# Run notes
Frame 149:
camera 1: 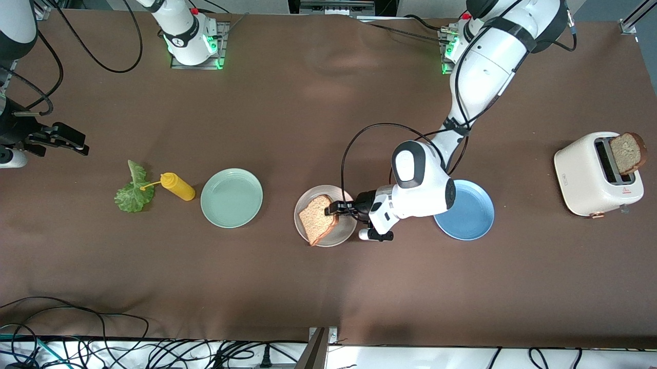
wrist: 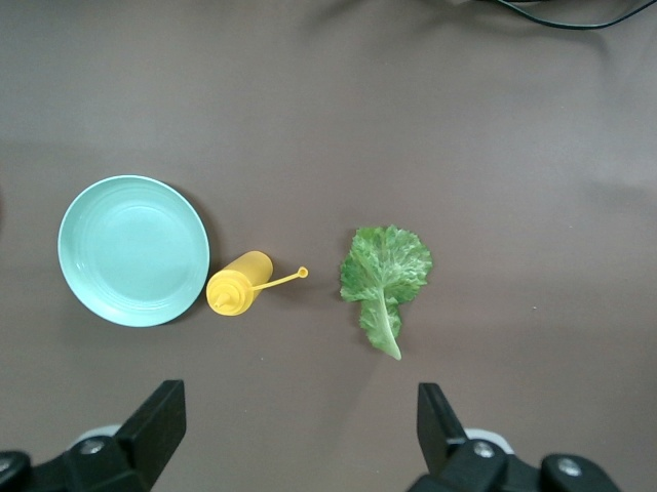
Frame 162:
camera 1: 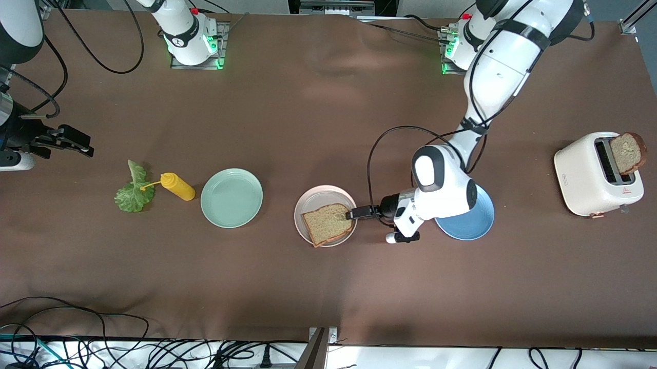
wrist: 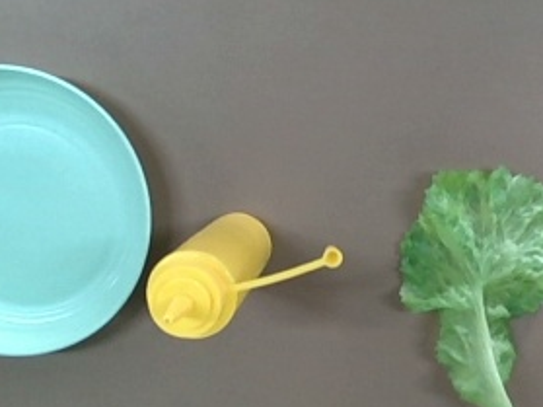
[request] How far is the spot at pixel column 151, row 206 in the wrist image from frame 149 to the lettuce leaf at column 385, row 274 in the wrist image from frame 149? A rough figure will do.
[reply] 13 inches
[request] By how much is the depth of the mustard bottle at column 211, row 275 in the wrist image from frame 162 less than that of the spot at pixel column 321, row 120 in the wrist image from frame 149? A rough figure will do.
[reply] 4 inches
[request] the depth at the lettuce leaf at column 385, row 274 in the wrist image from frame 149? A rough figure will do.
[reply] 20 inches
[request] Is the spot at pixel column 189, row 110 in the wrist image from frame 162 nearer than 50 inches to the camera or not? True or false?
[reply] true
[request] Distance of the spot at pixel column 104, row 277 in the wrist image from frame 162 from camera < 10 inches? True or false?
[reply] false
